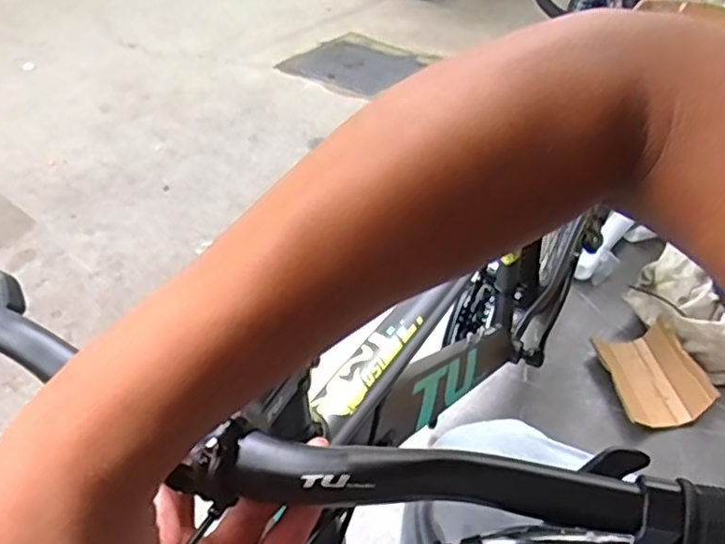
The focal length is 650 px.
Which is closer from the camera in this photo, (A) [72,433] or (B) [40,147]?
(A) [72,433]

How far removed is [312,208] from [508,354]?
85.3cm

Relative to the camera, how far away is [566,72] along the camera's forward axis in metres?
0.221

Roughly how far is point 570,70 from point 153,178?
7.502ft

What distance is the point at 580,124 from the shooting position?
219 mm

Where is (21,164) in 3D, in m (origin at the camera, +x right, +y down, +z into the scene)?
(-1.259, -0.396, 2.458)

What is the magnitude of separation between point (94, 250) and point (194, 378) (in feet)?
6.541

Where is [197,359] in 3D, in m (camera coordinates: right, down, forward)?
(-0.048, 0.026, 0.193)

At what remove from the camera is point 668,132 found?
224 millimetres

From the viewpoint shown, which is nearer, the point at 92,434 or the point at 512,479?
the point at 92,434

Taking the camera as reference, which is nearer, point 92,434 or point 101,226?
point 92,434

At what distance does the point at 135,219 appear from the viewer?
2161mm

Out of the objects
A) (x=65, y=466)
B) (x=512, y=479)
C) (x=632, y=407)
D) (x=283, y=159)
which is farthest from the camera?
(x=283, y=159)

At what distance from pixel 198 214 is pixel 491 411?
133.0 centimetres

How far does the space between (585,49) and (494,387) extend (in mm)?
1007

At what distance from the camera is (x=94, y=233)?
210.1 centimetres

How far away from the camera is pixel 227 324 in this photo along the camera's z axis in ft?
0.642

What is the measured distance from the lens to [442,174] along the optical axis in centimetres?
20.6

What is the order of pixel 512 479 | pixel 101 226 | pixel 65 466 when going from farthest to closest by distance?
pixel 101 226 → pixel 512 479 → pixel 65 466

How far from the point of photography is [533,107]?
0.214 metres

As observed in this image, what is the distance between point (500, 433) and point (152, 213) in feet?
6.160

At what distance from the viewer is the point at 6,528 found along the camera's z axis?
0.608ft

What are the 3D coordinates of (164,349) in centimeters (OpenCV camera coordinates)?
(-5.7, 2.2, 19.0)
